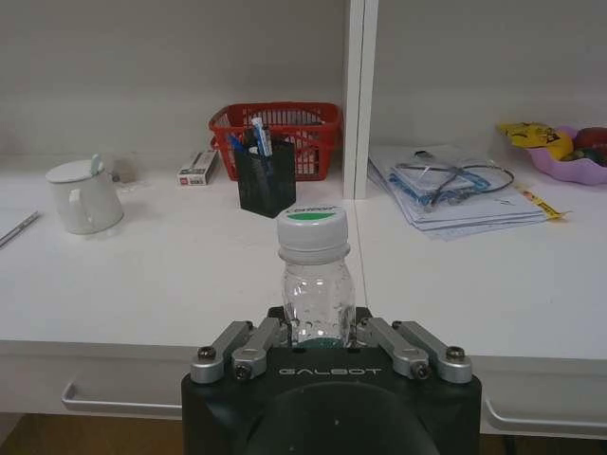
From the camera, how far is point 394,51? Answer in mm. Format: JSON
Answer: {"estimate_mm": 739}
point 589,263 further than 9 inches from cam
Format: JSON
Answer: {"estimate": true}
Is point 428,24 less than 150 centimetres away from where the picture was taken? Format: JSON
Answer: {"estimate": true}
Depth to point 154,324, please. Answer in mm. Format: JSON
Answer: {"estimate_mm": 420}
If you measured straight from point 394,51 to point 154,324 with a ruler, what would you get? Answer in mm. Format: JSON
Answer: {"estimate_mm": 667}
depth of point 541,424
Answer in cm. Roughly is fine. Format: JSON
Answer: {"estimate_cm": 40}
